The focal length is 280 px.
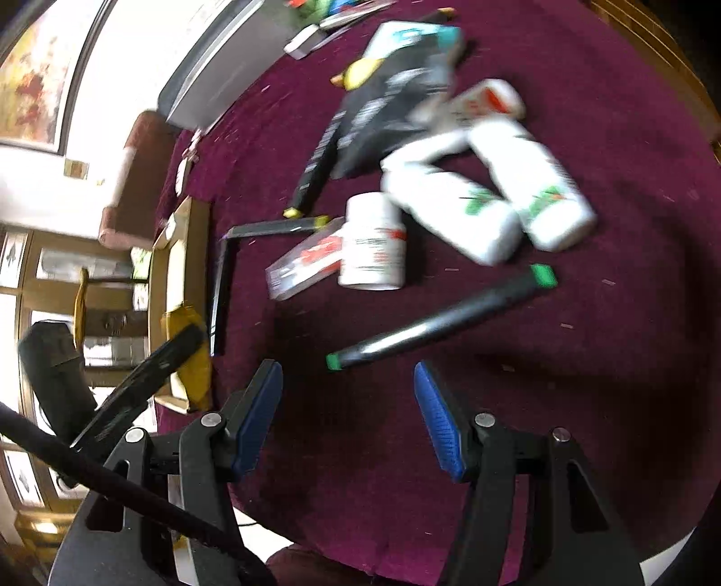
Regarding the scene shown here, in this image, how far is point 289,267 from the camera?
22.2 centimetres

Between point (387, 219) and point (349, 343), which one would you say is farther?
point (349, 343)

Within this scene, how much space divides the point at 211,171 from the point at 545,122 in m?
0.454

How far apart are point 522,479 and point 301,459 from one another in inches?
6.94

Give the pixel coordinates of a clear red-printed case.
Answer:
[307,262]

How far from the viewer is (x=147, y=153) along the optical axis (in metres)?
1.180

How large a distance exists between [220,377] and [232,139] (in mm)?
349

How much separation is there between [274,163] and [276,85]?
0.160m

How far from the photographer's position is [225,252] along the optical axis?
0.288 metres

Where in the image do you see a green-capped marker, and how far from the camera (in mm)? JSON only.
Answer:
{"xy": [442, 316], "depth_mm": 148}

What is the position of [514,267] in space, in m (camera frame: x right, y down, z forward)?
(0.088, -0.016, 0.129)

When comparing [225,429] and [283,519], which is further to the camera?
[283,519]

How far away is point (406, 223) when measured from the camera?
0.563 feet

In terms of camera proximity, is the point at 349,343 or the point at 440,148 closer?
the point at 440,148

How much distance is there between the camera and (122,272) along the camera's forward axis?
248.0 centimetres

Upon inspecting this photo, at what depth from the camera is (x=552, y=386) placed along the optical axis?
0.359 feet

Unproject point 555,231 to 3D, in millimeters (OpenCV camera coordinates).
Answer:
(90, -28, 94)

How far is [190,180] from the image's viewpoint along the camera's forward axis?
451 millimetres

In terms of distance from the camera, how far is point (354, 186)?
0.200 metres
